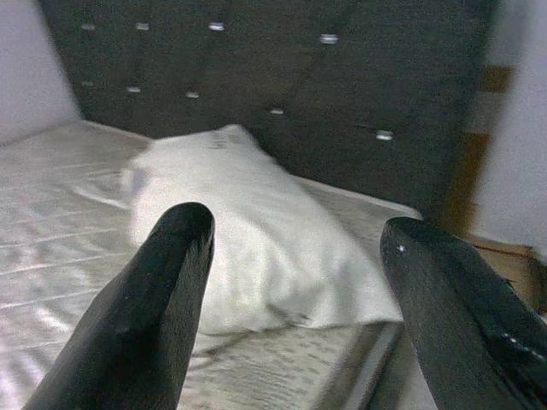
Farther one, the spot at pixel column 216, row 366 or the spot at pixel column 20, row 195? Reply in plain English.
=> The spot at pixel column 20, row 195, it's more distant.
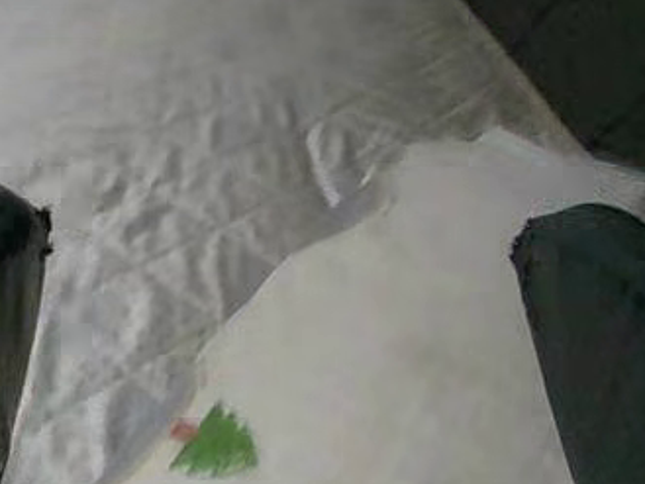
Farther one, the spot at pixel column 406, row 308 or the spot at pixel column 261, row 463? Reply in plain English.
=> The spot at pixel column 406, row 308, it's more distant.
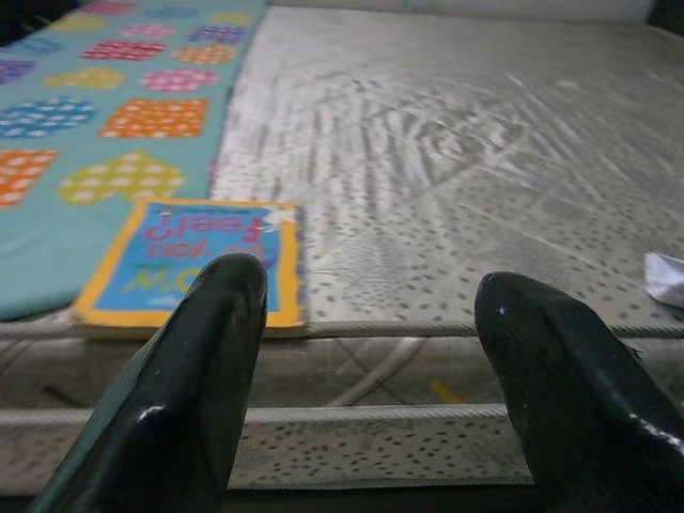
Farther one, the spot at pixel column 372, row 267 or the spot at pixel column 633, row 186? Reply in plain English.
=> The spot at pixel column 633, row 186, it's more distant.
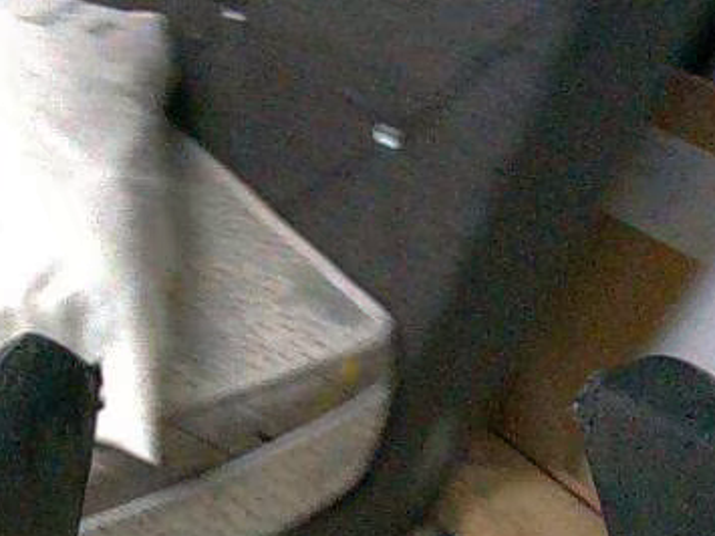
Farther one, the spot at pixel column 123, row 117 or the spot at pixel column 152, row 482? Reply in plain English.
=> The spot at pixel column 123, row 117, it's more distant.
